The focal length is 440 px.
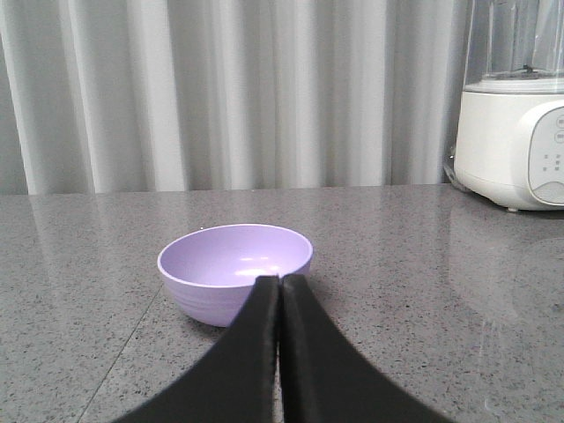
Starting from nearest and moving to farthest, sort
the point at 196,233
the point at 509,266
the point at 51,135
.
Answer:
the point at 196,233 → the point at 509,266 → the point at 51,135

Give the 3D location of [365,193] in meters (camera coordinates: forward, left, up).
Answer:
(0.740, -0.142, 0.008)

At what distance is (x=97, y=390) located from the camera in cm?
30.3

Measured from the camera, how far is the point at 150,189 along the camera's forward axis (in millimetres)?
834

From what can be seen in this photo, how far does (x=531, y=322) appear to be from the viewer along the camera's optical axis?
0.36m

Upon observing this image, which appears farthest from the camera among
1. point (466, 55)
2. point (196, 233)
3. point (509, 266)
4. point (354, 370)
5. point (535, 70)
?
point (466, 55)

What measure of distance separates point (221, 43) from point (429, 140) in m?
0.40

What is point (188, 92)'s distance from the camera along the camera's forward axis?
30.32 inches

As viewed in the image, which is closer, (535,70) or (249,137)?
(535,70)

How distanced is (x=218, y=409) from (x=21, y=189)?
3.057 ft

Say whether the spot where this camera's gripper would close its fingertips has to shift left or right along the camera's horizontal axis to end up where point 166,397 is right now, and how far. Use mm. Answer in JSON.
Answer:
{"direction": "left", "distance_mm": 17}

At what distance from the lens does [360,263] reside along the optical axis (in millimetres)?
476

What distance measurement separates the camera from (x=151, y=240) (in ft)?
1.87

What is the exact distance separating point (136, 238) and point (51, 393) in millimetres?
288

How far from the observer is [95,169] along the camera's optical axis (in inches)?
31.49

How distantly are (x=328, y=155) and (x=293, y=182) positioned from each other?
0.264ft

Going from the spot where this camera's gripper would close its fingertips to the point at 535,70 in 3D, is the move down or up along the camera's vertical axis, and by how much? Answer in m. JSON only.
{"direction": "up", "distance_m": 0.212}

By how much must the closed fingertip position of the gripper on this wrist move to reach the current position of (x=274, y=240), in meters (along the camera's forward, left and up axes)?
(0.305, 0.006, -0.011)

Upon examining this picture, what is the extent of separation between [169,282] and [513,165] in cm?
47.1

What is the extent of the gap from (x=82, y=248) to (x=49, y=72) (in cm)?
40.1

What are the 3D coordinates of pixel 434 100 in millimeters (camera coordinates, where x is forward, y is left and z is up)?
(766, -266, 171)

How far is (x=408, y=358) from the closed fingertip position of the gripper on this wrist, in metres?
0.24

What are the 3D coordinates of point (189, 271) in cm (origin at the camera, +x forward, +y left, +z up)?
(40.5, 8.4, -6.8)

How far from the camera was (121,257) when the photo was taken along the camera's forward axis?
0.52 m

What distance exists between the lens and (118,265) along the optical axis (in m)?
0.49

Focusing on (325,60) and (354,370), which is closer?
(354,370)
